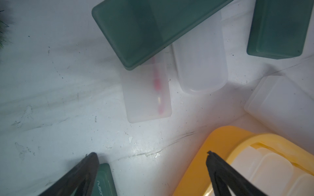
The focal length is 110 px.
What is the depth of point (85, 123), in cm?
18.1
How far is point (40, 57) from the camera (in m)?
0.166
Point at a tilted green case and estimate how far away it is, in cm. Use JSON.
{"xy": [153, 30], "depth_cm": 12.8}
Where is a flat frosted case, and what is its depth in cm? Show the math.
Location: (147, 95)
Endpoints: (123, 91), (168, 83)
Size in the image = √((168 - 123)² + (91 - 83)²) = 46 px
Actual size ≈ 7.6 cm
Depth = focal length × actual size / size in the image = 110 × 7.6 / 46 = 18.2 cm
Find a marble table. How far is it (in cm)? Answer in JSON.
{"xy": [50, 101], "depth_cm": 17.4}
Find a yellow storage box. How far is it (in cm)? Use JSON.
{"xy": [220, 136], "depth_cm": 16.0}
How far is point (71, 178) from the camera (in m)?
0.066
